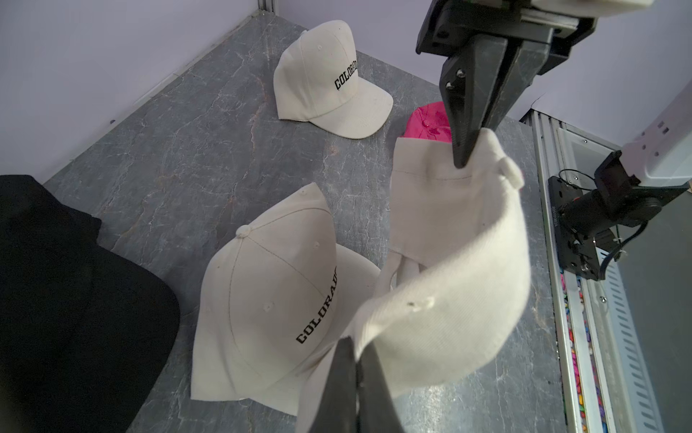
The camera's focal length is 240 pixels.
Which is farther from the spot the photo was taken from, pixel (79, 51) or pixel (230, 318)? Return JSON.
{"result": "pixel (79, 51)"}
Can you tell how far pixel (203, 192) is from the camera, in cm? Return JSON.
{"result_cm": 33.9}
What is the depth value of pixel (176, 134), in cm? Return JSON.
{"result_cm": 37.3}
